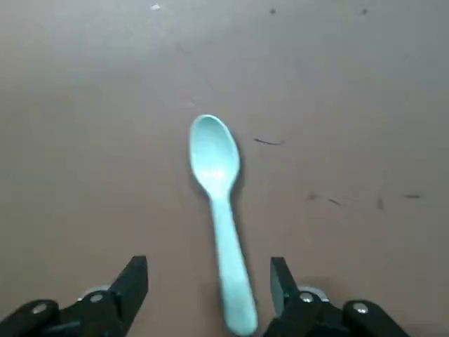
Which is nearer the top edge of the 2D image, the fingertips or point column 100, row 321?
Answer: the fingertips
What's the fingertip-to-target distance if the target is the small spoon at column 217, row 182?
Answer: 56 mm
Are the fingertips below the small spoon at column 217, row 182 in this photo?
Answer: yes
